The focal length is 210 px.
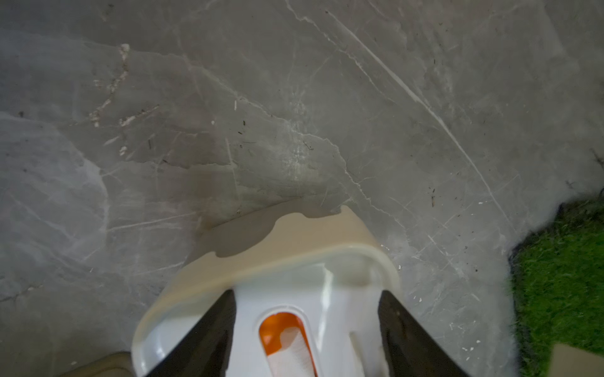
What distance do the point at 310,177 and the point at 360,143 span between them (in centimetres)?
6.0

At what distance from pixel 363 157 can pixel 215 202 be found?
0.479ft

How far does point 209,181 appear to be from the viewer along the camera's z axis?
0.180 metres

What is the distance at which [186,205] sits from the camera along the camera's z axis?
0.177 meters

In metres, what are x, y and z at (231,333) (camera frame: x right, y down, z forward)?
(-0.031, 0.061, 0.092)

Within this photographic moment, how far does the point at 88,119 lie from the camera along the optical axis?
0.508 ft

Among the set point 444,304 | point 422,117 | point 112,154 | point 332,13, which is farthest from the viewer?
point 444,304

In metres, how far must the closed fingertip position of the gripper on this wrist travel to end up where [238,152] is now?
0.129

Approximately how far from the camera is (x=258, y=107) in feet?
0.602

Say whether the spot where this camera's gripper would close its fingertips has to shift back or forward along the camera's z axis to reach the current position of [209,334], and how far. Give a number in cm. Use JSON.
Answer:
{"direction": "back", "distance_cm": 2.3}

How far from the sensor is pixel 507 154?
0.261 m

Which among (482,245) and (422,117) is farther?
(482,245)

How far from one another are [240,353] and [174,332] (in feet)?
0.116

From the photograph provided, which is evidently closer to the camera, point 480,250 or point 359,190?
point 359,190

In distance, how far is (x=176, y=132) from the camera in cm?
17.0

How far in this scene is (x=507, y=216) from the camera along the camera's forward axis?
0.891 feet

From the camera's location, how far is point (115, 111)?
0.158m

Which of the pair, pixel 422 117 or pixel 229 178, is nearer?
pixel 229 178

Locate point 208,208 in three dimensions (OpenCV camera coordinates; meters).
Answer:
(-0.082, 0.021, 0.182)

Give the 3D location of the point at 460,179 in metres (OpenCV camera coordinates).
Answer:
(0.184, -0.004, 0.246)

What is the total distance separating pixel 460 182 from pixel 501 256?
123 millimetres

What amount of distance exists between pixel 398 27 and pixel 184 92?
20.8 cm

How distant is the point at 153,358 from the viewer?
10.5cm

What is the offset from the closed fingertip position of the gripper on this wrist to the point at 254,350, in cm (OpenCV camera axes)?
(-2.7, 3.5, 1.9)

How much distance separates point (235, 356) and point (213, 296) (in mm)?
38

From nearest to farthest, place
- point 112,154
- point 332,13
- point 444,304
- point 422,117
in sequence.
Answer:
1. point 112,154
2. point 332,13
3. point 422,117
4. point 444,304

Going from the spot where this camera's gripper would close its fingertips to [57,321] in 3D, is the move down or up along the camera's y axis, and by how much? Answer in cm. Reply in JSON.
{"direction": "down", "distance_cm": 5.0}
